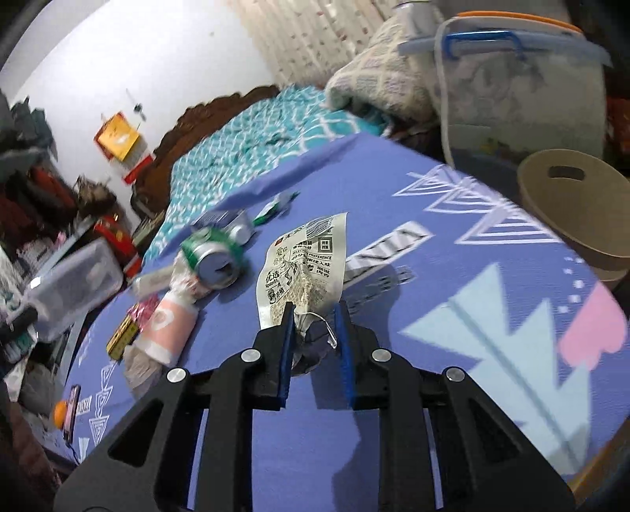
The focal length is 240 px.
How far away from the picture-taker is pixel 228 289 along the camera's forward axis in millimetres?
291

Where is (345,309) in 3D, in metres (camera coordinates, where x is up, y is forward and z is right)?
(-0.026, 0.111, 0.014)

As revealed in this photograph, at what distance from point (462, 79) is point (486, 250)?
37.3 centimetres

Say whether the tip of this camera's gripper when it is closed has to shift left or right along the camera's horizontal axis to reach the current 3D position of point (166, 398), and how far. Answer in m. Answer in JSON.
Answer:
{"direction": "left", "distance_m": 0.045}

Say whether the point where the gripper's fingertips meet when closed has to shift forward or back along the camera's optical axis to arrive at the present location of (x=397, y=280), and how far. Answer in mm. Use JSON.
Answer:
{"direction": "forward", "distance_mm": 53}

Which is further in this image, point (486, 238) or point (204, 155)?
point (204, 155)

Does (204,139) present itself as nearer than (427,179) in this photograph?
No

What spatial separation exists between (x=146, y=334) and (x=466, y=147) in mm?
652

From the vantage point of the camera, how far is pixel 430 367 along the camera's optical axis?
4.76 inches

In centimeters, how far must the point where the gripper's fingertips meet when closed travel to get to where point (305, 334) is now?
2.3

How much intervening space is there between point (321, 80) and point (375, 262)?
1913mm

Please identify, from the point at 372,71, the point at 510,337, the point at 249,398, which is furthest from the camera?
the point at 372,71

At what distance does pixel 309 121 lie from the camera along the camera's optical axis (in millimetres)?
817

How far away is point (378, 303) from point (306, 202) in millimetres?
241

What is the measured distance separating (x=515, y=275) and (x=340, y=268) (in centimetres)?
12.6

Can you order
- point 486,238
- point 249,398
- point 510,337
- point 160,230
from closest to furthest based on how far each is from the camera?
point 249,398 < point 510,337 < point 486,238 < point 160,230

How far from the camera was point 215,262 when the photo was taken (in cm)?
26.2

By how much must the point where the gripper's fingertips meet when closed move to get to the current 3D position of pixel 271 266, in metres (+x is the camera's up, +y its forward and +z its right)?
(0.028, 0.029, -0.029)

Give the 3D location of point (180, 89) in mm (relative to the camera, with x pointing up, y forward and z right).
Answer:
(1526, 1625, -1255)

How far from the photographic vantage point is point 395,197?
26.9cm

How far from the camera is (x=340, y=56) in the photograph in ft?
3.92

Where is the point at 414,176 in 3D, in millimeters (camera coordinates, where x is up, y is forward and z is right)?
(100, 287, 130)

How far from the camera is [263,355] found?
0.08m

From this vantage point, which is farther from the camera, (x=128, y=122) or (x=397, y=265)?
(x=128, y=122)

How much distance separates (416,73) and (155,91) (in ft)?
7.55

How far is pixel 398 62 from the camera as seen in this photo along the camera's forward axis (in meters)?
0.43

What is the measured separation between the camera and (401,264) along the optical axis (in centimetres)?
19.0
